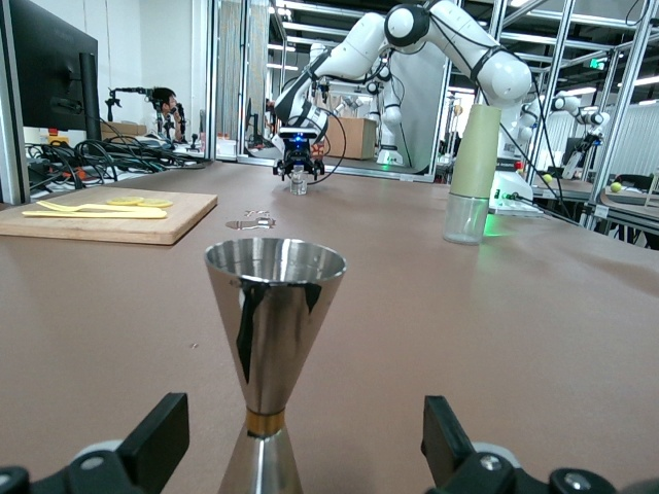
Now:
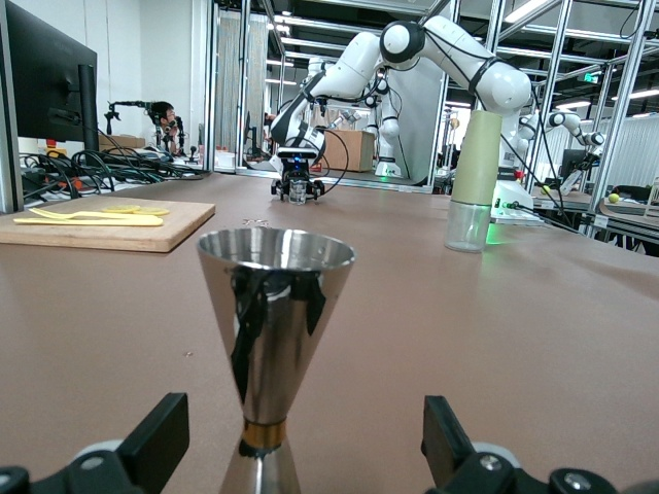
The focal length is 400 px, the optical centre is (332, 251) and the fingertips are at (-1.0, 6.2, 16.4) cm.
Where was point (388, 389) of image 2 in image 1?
[385, 382]
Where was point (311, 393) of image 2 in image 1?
[309, 384]
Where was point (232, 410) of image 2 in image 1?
[235, 398]
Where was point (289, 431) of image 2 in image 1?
[288, 420]
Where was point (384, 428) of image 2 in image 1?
[380, 419]
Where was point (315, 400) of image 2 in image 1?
[313, 391]
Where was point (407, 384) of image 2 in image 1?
[403, 377]
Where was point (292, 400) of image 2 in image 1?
[290, 393]
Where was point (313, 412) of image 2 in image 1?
[311, 401]
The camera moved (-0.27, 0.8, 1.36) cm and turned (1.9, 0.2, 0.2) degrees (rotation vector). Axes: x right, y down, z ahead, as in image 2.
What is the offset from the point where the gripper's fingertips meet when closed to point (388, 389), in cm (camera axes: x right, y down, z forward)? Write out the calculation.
Match in image 1: (385, 382)
Lens distortion: small
Corrected for the turn = (385, 382) rotated by (-1.9, -0.2, -0.2) degrees = (385, 397)
Disparity in y = 397 - 389 = 8 px, too small to triangulate
Estimated depth ≈ 25.6 cm
Right of the camera = (x - centre x) * depth / focal length = (388 - 332) * 25.6 / 400 = 3.6 cm
Down from the camera = (y - centre y) * depth / focal length = (389 - 251) * 25.6 / 400 = 8.8 cm
Offset = (right, down, depth) - fingertips = (3.6, 8.8, 25.6) - (-1.0, 6.2, 16.4) = (4.6, 2.6, 9.2) cm
Between the fingers? no
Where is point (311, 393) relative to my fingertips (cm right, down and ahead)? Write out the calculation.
Match in image 1: (309, 384)
Lens distortion: small
Corrected for the turn = (309, 384) rotated by (-1.9, -0.2, -0.2) degrees = (308, 399)
Disparity in y = 399 - 393 = 6 px, too small to triangulate
Estimated depth ≈ 24.3 cm
Right of the camera = (x - centre x) * depth / focal length = (311 - 332) * 24.3 / 400 = -1.3 cm
Down from the camera = (y - centre y) * depth / focal length = (393 - 251) * 24.3 / 400 = 8.6 cm
Offset = (right, down, depth) - fingertips = (-1.3, 8.6, 24.3) - (-1.0, 6.2, 16.4) = (-0.3, 2.4, 7.9) cm
Between the fingers? no
